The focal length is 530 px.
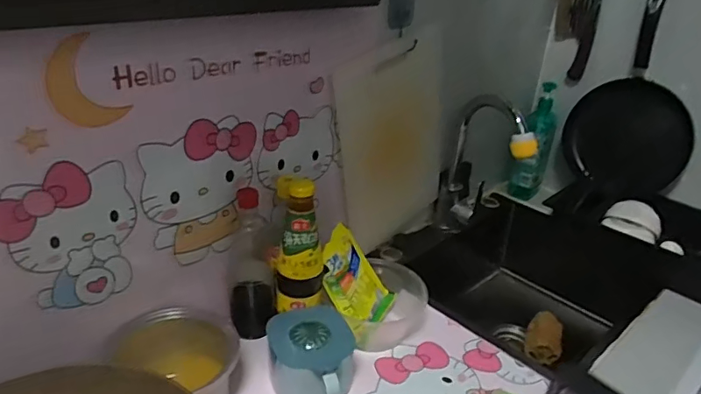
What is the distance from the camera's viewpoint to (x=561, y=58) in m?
1.192

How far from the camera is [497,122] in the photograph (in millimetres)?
1240

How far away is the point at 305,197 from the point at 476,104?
1.428 feet

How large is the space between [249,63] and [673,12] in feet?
3.244

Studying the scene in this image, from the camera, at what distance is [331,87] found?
0.814 m

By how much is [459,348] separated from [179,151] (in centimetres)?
51.1

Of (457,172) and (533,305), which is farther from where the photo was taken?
(533,305)

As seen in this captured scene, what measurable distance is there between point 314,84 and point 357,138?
144 mm

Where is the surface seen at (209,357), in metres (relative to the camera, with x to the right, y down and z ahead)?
(-0.186, 0.212, 0.706)

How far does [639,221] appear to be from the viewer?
3.608 feet

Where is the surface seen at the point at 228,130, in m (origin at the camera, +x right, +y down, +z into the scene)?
(-0.165, -0.089, 0.723)

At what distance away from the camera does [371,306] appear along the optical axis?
0.856 meters

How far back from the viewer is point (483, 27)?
1273 millimetres

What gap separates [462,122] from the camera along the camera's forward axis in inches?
40.77

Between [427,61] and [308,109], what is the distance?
26.3 cm

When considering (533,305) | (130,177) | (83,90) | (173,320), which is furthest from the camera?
(533,305)

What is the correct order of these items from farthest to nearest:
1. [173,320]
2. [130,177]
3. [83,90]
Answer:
[173,320], [130,177], [83,90]

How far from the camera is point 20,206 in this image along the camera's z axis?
1.887 feet

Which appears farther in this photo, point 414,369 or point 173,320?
point 414,369

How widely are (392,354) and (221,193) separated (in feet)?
1.171

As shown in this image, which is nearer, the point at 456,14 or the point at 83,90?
the point at 83,90

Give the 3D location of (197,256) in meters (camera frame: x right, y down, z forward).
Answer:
(-0.221, 0.087, 0.774)

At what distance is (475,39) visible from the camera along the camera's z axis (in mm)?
1284
